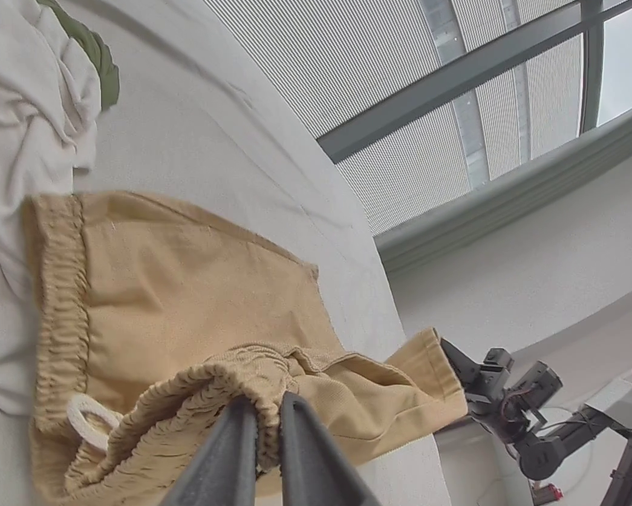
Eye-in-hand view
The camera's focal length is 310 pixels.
closer one (the spot at (158, 183), the spot at (540, 280)) ... the spot at (158, 183)
camera-to-spot at (320, 30) distance ... 1.035 m
distance camera to the spot at (226, 188) ... 0.404 m
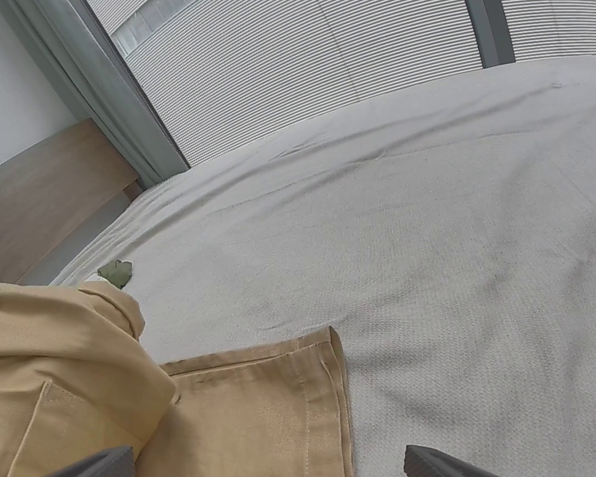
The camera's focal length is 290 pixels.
closer one (the spot at (310, 284), the spot at (384, 284)) ... the spot at (384, 284)
camera-to-spot at (301, 152) distance ... 0.634 m
distance camera to the spot at (193, 297) ... 0.329 m
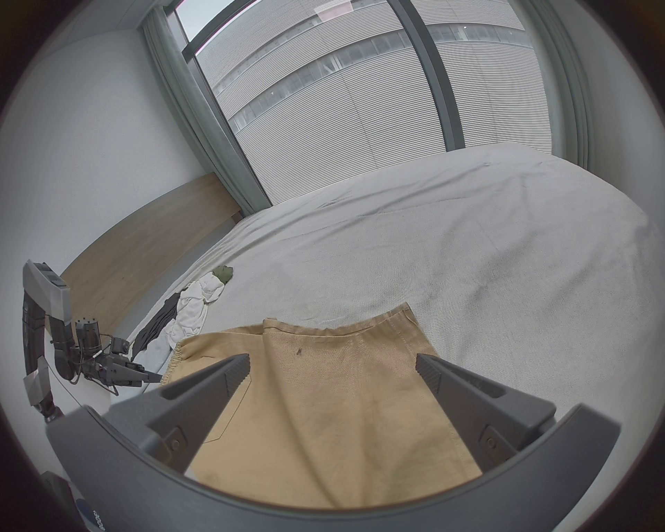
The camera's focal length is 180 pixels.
closer one (the spot at (195, 354), the spot at (296, 356)) ... the spot at (296, 356)
camera-to-spot at (329, 104) distance ... 0.846 m
distance camera to the spot at (257, 273) ... 0.462 m
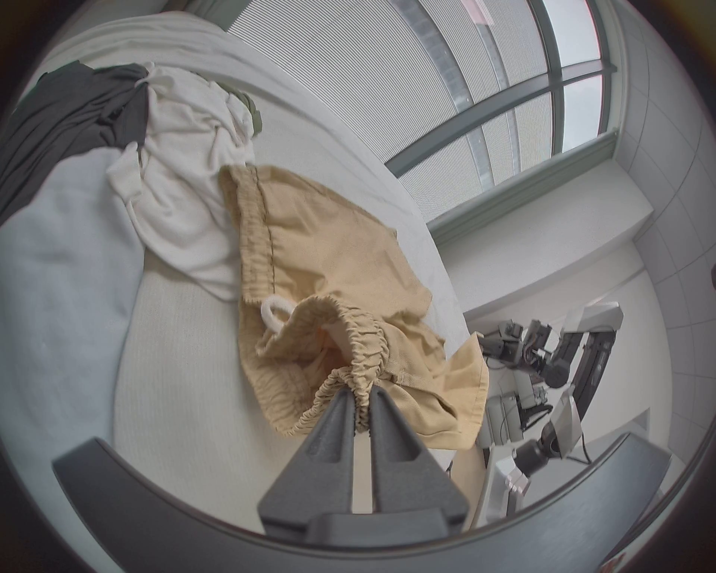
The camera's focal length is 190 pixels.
closer one (the spot at (363, 287), the spot at (295, 205)) ... the spot at (295, 205)
camera-to-spot at (263, 349) distance ... 0.123 m
distance camera to the spot at (382, 267) ... 0.383 m
